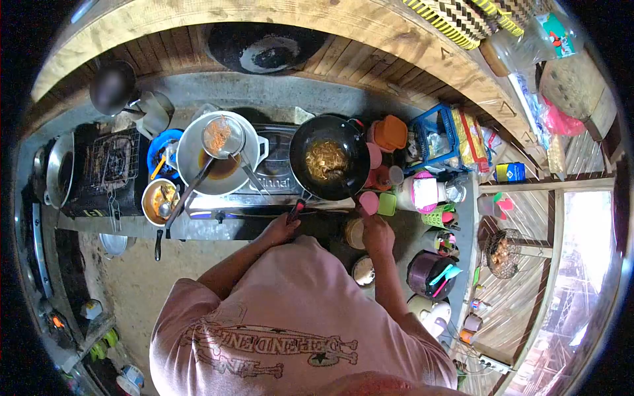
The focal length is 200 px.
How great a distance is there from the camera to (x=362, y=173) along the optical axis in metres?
0.737

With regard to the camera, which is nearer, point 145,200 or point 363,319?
point 363,319

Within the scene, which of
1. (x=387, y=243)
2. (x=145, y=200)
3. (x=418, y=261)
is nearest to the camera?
(x=387, y=243)

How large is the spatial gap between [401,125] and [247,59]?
74.6 centimetres

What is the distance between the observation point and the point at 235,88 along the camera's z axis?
64.3 cm

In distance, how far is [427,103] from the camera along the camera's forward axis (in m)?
0.749

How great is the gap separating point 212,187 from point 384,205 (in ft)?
2.565

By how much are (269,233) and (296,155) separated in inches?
10.77

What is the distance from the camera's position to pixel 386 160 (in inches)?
40.13

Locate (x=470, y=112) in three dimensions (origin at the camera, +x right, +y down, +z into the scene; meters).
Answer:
(0.669, -0.414, 0.644)

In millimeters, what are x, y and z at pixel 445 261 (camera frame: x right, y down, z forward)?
(693, 309, 936)

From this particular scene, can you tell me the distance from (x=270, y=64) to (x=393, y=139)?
0.674 meters

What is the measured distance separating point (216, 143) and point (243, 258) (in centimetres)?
38.2

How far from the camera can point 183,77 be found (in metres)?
0.495

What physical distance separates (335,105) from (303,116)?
0.159 metres

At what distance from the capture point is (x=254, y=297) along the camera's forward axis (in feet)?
0.912

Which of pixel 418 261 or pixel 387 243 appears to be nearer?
pixel 387 243

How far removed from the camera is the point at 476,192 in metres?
0.912

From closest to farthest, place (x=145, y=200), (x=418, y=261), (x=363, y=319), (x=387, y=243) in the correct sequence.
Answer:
(x=363, y=319), (x=387, y=243), (x=145, y=200), (x=418, y=261)

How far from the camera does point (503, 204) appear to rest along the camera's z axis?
0.762m

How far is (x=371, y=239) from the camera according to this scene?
54.7 cm

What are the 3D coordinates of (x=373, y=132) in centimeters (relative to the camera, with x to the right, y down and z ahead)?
(25.8, -35.4, 91.0)

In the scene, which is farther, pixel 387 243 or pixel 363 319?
pixel 387 243
